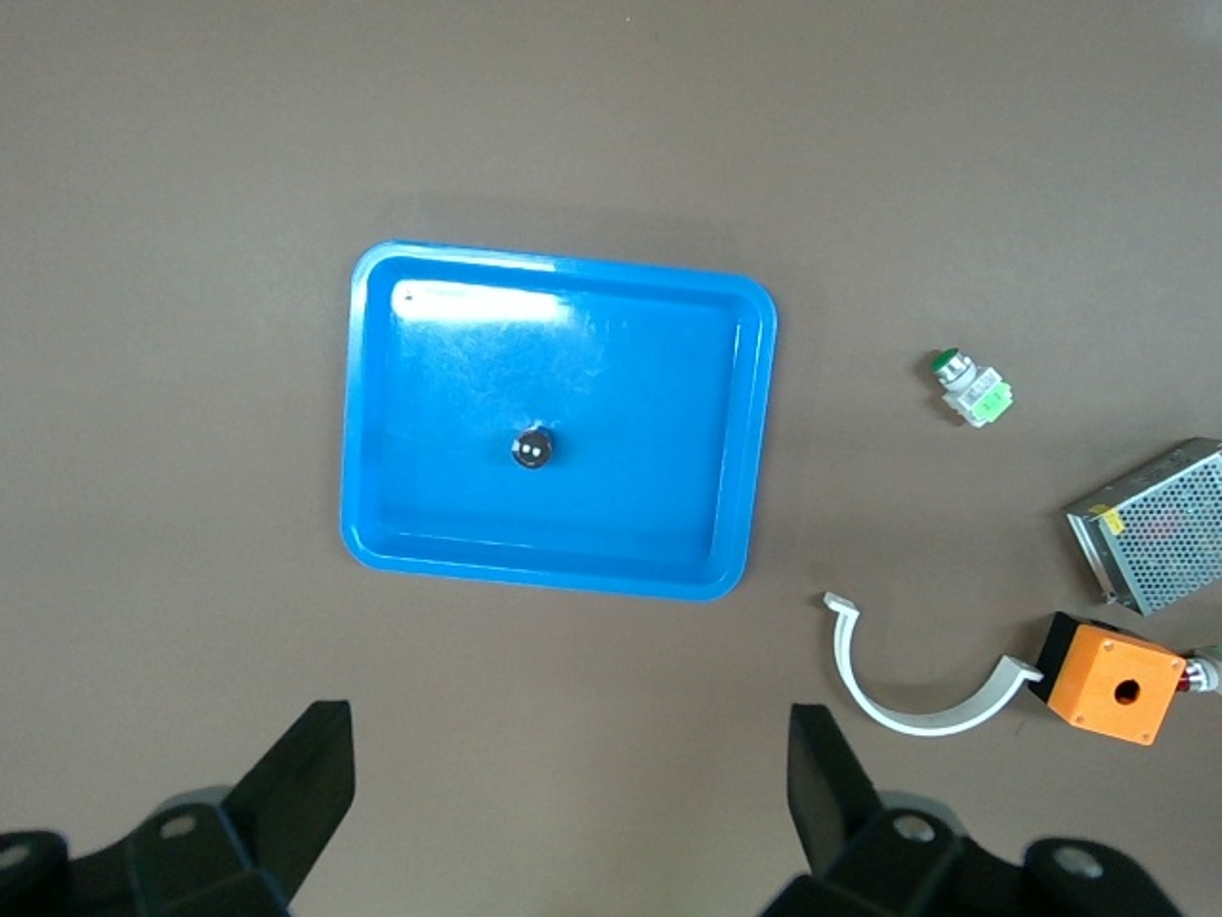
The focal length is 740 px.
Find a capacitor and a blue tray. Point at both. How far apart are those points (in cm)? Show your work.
Capacitor: at (531, 451), depth ≈ 57.5 cm
Blue tray: at (749, 440), depth ≈ 59.3 cm
Difference in the image plane ≈ 17.2 cm
Depth difference = 59.3 - 57.5 = 1.8 cm
Distance = √(difference in the image plane² + depth difference²) = √(17.2² + 1.8²) = 17.3 cm
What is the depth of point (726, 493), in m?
0.610
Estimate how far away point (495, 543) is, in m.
0.630
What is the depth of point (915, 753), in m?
0.665
